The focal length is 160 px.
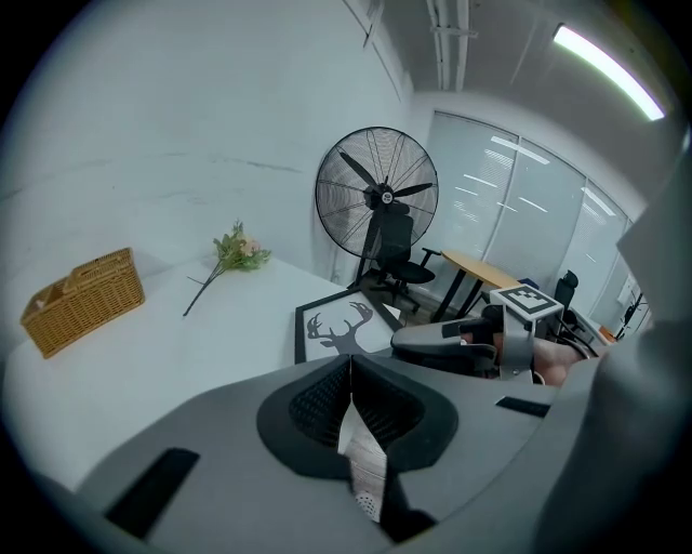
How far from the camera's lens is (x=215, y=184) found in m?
0.37

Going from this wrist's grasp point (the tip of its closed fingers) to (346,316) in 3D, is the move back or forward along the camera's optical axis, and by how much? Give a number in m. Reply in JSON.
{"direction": "forward", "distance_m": 0.136}

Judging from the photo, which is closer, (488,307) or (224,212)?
(488,307)

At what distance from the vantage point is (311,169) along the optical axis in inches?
26.94

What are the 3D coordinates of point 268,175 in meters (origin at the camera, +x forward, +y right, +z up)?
(0.517, -0.293, 0.374)

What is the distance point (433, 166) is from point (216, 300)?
1.16 meters

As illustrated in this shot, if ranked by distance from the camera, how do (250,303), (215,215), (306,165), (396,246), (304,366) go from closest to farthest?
(304,366), (250,303), (215,215), (306,165), (396,246)

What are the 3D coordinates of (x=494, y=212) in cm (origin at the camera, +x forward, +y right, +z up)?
(142.5, 168.8, 73.2)

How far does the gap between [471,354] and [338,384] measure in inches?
4.78

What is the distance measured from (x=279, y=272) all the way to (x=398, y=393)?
45.4 cm

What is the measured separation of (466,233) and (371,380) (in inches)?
85.47

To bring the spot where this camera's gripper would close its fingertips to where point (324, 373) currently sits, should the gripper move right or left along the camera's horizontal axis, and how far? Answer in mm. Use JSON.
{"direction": "left", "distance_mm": 20}

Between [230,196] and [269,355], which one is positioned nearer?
[269,355]

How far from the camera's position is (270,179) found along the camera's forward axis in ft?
1.74

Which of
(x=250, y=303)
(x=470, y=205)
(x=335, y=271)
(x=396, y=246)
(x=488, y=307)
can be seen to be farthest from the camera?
(x=470, y=205)

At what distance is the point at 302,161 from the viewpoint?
2.021 feet

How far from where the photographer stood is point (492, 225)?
4.860ft

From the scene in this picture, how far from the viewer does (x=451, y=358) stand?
13.2 cm

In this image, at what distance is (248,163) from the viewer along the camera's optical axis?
42.9 cm

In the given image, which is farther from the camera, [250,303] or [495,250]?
[495,250]

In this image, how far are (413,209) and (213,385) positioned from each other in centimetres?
113.1

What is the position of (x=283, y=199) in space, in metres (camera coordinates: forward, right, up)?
(0.629, -0.270, 0.325)

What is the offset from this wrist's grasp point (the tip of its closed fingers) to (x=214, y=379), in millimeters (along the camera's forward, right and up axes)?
(56, -192, -89)

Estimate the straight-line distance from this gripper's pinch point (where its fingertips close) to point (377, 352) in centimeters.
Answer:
7.7

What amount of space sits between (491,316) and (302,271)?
1.518 feet

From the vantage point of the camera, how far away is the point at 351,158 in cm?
72.6

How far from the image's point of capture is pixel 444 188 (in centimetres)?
160.1
